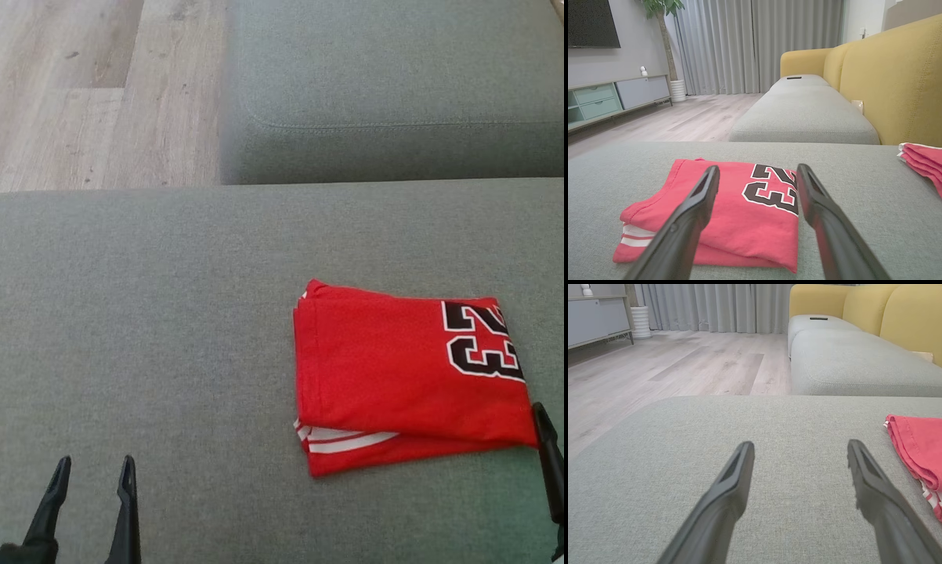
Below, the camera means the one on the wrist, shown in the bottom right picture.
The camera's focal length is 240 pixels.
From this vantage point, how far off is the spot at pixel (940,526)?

0.205 metres

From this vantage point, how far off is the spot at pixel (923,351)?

1.007 metres

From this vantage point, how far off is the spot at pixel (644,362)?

2.215 metres

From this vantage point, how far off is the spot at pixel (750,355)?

2.462 metres

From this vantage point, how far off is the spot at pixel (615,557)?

0.227 metres

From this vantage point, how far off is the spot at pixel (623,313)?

2.718 metres

